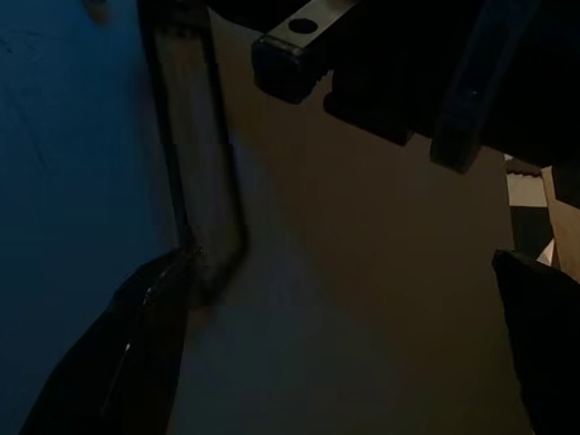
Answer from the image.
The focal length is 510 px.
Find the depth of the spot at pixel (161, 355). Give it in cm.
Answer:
about 8.9 centimetres
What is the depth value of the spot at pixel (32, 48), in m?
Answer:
about 0.147 metres
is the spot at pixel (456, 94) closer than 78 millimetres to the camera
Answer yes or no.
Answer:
no
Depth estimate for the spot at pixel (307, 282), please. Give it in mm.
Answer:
about 256 millimetres
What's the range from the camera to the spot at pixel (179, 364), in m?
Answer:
about 0.099 metres
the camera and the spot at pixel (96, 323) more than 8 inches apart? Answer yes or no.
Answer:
no
